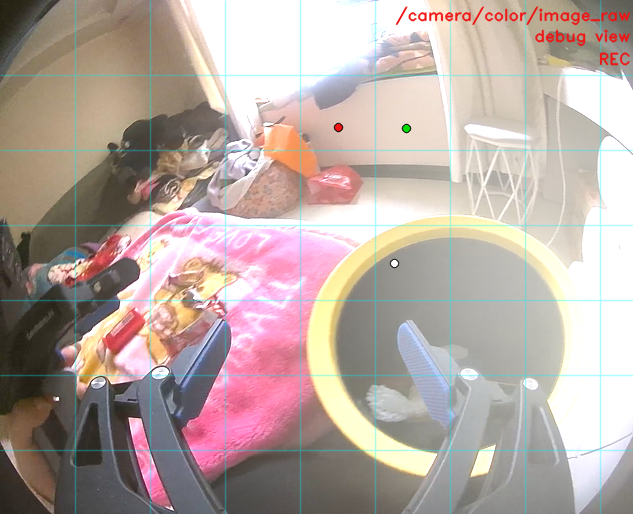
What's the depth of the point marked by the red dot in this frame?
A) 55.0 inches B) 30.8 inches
A)

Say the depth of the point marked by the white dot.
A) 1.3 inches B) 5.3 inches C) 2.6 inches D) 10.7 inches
D)

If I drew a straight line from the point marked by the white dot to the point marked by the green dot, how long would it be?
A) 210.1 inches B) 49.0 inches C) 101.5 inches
B)

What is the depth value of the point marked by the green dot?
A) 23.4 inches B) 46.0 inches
B)

